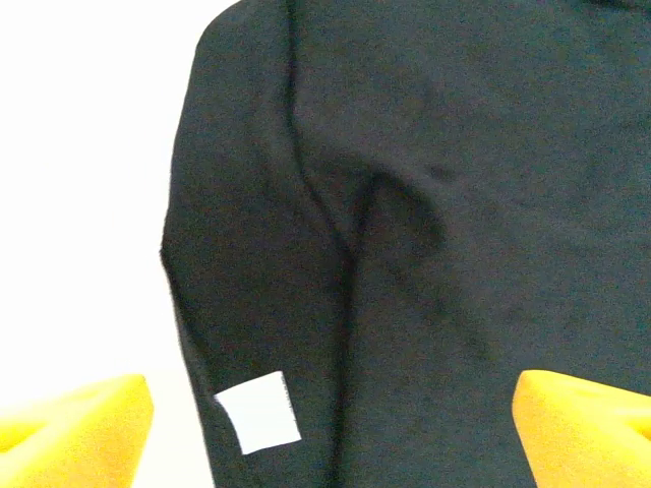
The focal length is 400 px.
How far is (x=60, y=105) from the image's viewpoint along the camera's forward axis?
0.180m

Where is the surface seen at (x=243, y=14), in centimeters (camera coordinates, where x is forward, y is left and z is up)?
(20.1, 4.2, 11.6)

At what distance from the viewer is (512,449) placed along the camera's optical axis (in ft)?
0.612

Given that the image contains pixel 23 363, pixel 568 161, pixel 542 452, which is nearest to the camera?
pixel 542 452

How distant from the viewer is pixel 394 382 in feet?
0.598

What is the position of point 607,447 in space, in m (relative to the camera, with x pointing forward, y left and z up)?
(0.064, -0.046, -0.033)

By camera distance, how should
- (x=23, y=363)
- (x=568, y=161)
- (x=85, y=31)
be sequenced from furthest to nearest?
(x=568, y=161) → (x=85, y=31) → (x=23, y=363)

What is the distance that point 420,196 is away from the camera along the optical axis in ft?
0.655

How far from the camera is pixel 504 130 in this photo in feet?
0.715

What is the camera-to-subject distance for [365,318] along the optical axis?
184 mm

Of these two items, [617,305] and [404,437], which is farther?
[617,305]

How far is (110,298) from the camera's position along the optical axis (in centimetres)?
17.0

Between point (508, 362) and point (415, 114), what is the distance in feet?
0.436

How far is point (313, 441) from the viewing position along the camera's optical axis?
0.172 metres

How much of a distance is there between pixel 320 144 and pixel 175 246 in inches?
3.20

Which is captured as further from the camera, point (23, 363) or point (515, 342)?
point (515, 342)

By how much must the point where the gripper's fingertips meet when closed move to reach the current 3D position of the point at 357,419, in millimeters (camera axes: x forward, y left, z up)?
(83, -12, -43)

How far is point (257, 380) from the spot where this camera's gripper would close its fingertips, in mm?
90

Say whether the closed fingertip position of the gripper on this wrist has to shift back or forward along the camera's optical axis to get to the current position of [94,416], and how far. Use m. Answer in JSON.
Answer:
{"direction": "back", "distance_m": 0.020}

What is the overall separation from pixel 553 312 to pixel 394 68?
0.492ft

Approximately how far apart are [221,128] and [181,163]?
2.5 cm

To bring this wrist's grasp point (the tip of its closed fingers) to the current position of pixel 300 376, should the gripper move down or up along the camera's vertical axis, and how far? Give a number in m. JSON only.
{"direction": "down", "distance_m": 0.024}

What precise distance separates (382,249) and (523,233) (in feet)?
0.264

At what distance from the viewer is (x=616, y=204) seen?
221 millimetres

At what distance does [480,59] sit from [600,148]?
3.38 inches

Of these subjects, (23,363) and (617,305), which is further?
(617,305)

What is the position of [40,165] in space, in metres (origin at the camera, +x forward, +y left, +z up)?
(0.174, 0.126, 0.034)
